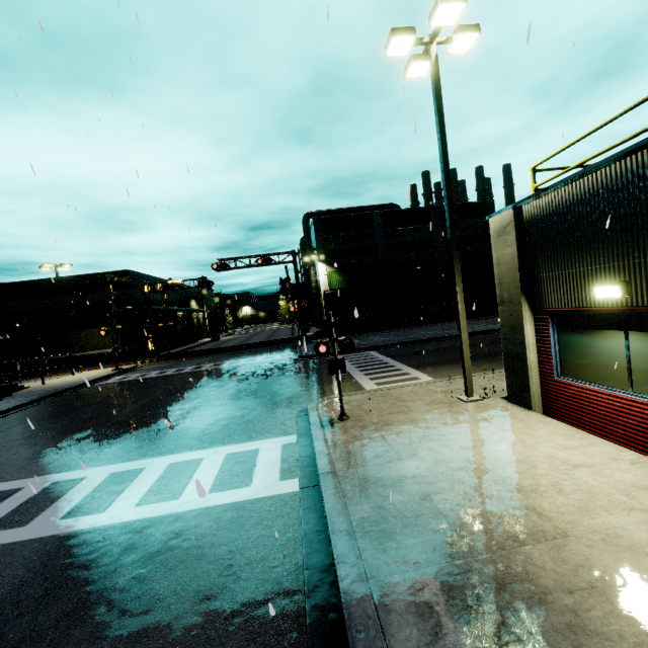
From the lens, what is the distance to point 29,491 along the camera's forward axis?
24.7 ft

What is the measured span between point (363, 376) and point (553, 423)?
8738 millimetres

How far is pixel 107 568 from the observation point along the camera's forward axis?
15.5 ft

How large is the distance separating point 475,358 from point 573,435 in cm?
983

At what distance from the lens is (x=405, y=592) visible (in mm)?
3420

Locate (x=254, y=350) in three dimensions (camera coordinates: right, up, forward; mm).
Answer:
(-6917, -2676, 32312)

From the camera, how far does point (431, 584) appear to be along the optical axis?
137 inches

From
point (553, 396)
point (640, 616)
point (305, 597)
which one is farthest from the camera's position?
point (553, 396)

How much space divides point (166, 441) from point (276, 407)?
371 centimetres

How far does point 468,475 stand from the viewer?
545cm

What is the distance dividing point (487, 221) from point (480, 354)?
115ft

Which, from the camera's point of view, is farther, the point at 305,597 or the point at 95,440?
the point at 95,440

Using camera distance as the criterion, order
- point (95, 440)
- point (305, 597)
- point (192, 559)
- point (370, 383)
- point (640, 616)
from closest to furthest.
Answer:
point (640, 616)
point (305, 597)
point (192, 559)
point (95, 440)
point (370, 383)

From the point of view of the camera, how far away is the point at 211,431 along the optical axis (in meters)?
10.1

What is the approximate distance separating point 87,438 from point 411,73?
1570cm

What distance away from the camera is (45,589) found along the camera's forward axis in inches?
175

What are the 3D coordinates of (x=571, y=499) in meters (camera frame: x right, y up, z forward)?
(3.46, -2.46, 4.53)

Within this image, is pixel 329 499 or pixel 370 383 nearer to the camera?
pixel 329 499

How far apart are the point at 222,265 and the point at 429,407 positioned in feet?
84.3

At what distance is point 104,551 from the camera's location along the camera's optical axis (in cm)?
510

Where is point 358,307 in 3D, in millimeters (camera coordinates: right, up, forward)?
(4060, 1942, 37656)

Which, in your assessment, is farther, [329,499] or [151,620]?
[329,499]

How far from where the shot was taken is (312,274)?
140 feet
